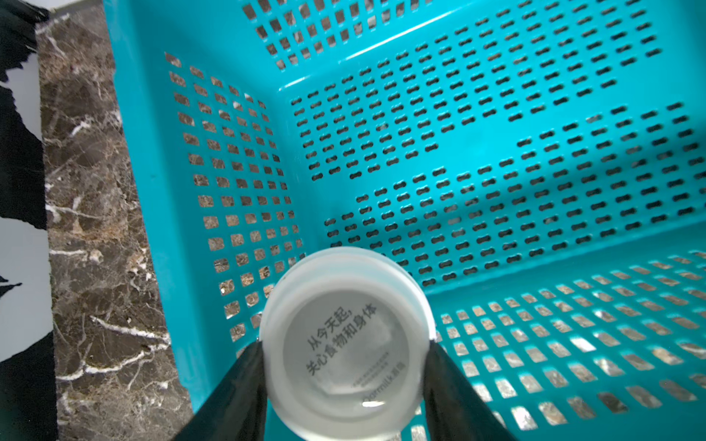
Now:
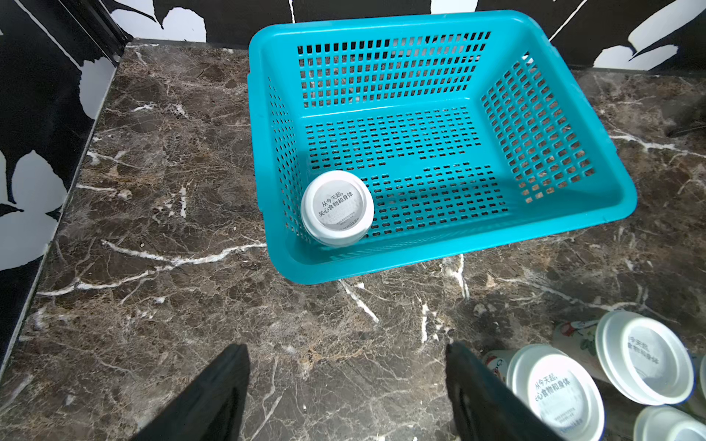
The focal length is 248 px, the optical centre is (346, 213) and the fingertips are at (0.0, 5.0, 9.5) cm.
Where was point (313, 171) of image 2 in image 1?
[315, 185]
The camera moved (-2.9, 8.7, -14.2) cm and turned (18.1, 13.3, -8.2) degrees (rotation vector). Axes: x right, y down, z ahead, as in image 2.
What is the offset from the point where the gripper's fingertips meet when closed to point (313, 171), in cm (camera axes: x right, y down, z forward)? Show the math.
Match in image 1: (315, 185)
Lens distortion: small
Corrected for the turn = (315, 185) rotated by (-18.1, -13.3, 8.2) degrees = (251, 256)
Shift in y = 256 - 171 = 85 px
Pixels from centre = 256 - 213 = 43 px
Depth = (focal length * move down - pixels from centre * move ahead) / shift = (248 * 8.7 - 43 * (-14.2)) / 85 = (2157.6 - (-610.6)) / 85 = 2768.2 / 85 = 32.6 cm
Right of the camera ~ -4.3 cm
Down from the camera ~ -5.2 cm
Offset = (right, down, depth) - fingertips = (-4.3, -5.2, 32.6) - (0.0, 5.0, 9.5) = (-4.3, -10.2, 23.1) cm
Between the fingers? no
